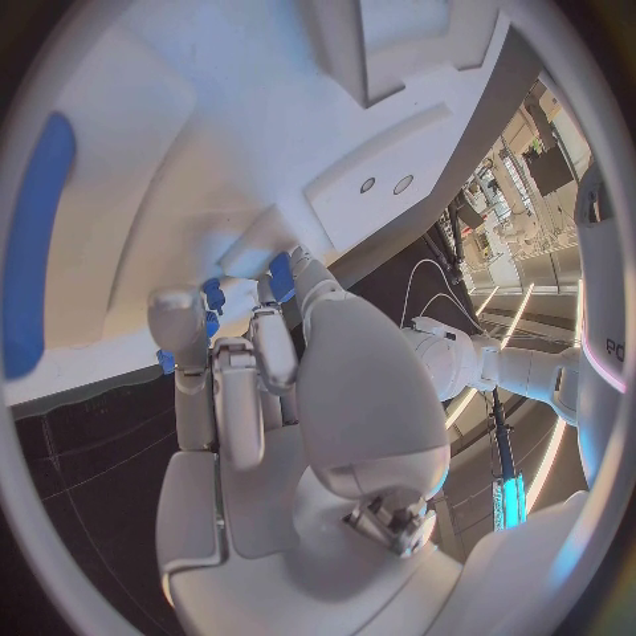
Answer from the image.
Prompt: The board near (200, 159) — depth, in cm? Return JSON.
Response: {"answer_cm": 5}

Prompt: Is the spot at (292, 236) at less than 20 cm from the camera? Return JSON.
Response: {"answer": true}

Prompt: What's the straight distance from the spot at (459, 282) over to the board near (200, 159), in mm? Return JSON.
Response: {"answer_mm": 829}

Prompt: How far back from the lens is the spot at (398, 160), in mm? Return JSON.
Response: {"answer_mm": 98}

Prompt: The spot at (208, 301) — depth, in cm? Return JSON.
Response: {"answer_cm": 12}

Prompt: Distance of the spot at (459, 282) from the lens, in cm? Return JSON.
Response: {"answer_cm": 57}

